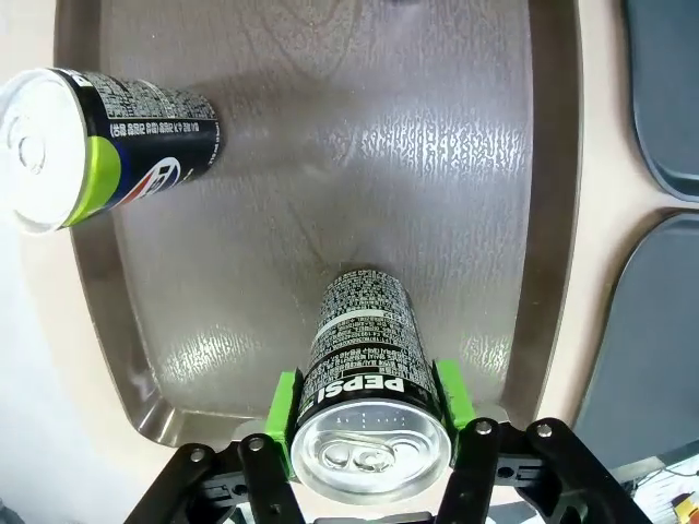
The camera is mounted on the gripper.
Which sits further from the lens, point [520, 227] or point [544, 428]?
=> point [520, 227]
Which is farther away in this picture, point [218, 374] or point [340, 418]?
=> point [218, 374]
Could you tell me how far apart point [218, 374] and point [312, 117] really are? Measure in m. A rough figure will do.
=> 0.18
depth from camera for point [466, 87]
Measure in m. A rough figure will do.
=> 0.18
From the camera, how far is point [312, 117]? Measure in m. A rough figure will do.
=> 0.19
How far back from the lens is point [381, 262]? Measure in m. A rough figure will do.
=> 0.22
